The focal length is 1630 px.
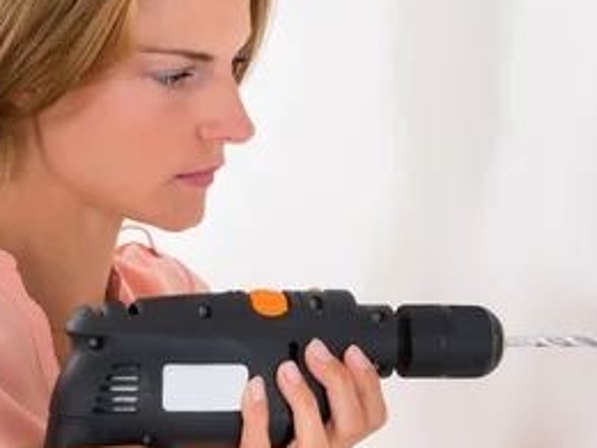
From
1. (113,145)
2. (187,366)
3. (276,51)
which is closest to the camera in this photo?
(187,366)

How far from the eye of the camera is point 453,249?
1.24m

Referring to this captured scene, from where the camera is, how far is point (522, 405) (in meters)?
1.15

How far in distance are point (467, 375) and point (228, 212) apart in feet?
2.51

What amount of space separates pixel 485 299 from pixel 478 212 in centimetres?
6

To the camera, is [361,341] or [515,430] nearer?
[361,341]

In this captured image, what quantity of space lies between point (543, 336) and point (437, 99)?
0.88 feet

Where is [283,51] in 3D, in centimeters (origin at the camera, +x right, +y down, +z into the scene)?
(-1, -16, 157)

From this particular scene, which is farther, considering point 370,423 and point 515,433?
point 515,433

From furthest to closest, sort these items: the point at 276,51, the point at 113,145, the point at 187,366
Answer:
1. the point at 276,51
2. the point at 113,145
3. the point at 187,366

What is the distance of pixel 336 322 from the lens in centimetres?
97

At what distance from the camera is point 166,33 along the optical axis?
3.64 ft

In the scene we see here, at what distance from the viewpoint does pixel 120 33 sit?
3.58ft

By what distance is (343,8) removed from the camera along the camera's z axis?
1424mm

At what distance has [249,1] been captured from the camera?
1.19m

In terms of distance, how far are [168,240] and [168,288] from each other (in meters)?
0.56

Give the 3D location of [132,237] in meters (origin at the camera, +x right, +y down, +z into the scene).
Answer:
(-0.22, 0.02, 2.14)

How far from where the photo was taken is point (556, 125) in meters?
1.08

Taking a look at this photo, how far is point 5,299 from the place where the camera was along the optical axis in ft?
3.75

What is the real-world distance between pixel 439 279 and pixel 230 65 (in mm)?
248

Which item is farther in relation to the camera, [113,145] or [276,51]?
[276,51]

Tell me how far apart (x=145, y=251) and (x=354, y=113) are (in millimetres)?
215

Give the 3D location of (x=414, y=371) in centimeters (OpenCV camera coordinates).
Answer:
(7, 9, 98)
